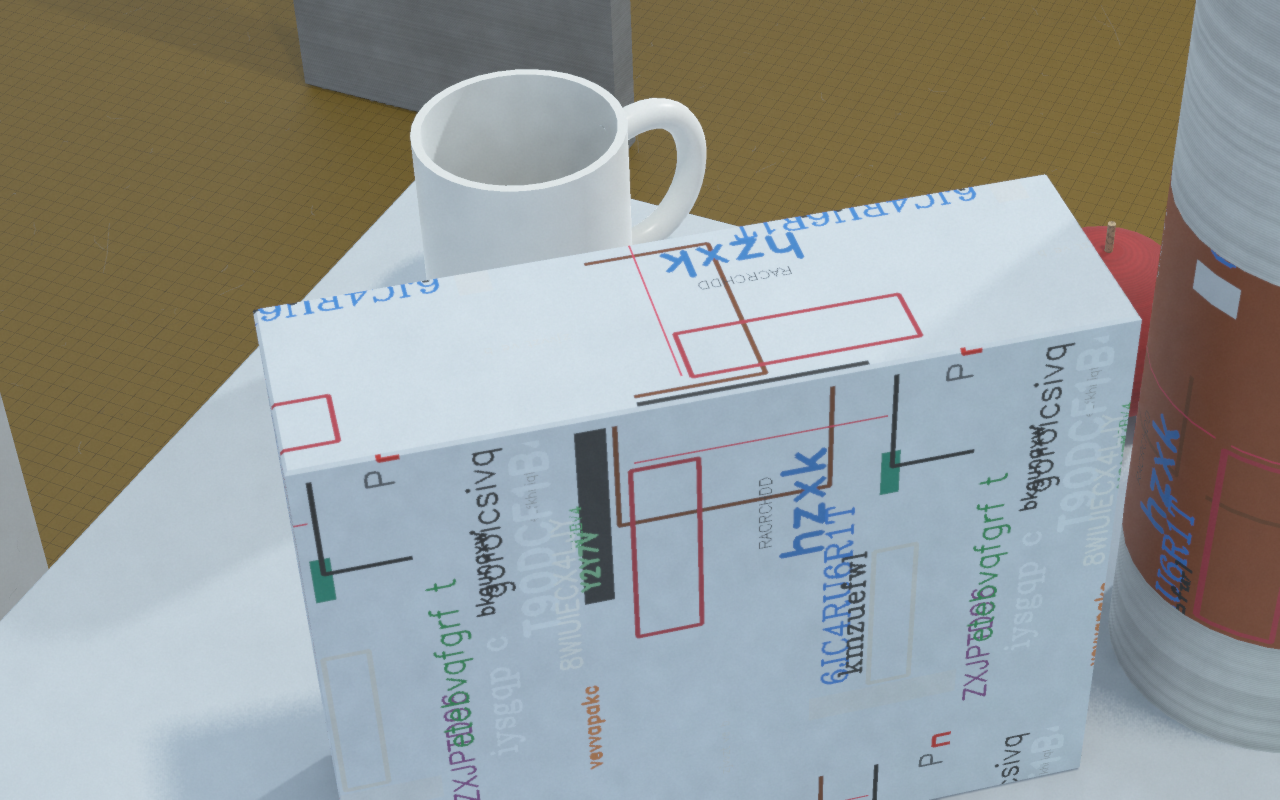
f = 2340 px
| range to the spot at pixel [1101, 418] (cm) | 55.0 |
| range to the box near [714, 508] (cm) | 53.8 |
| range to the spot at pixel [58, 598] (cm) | 69.6 |
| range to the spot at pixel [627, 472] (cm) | 52.4 |
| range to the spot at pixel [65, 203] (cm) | 219.7 |
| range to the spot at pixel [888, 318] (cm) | 53.4 |
